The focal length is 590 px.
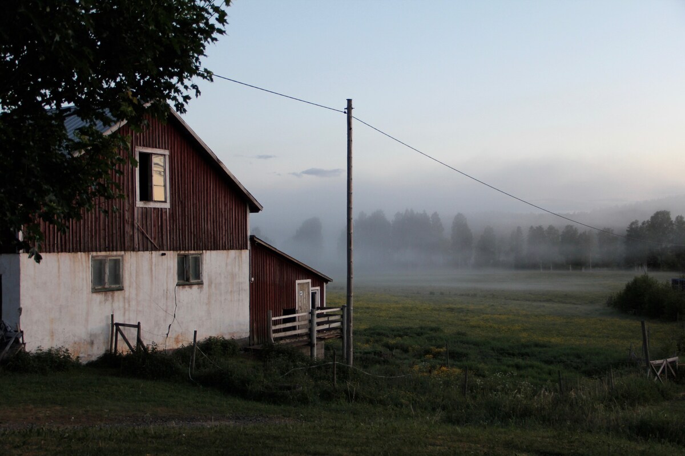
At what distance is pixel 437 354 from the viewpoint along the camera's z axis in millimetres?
30406

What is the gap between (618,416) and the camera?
13703mm

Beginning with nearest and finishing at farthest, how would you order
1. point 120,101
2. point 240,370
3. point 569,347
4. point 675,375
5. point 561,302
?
point 120,101 → point 240,370 → point 675,375 → point 569,347 → point 561,302

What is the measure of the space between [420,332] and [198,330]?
19783 mm

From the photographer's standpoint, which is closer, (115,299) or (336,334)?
(115,299)

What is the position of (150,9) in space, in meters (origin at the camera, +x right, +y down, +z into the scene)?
(-2.92, -3.31, 8.88)

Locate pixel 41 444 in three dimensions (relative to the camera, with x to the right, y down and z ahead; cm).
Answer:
(-476, 343, 926)

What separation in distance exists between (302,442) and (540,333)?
1302 inches

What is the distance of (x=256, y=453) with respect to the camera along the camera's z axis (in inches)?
352

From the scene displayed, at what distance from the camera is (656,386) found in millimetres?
19266

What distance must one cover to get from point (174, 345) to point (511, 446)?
14336 millimetres

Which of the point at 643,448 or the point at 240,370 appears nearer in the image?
the point at 643,448

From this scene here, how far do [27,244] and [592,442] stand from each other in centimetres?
1026

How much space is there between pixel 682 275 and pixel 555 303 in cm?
1341

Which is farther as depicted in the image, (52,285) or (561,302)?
(561,302)

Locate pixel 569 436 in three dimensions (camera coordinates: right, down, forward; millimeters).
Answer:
(4434, 4078, 11406)

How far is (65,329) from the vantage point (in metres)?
18.0

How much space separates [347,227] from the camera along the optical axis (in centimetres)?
1895

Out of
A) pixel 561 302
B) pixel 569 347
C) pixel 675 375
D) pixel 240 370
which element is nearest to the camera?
pixel 240 370

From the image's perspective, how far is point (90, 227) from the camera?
61.6 feet

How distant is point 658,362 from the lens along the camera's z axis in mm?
21344

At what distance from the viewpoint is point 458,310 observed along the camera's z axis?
57344mm

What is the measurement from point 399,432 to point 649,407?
9.79 metres
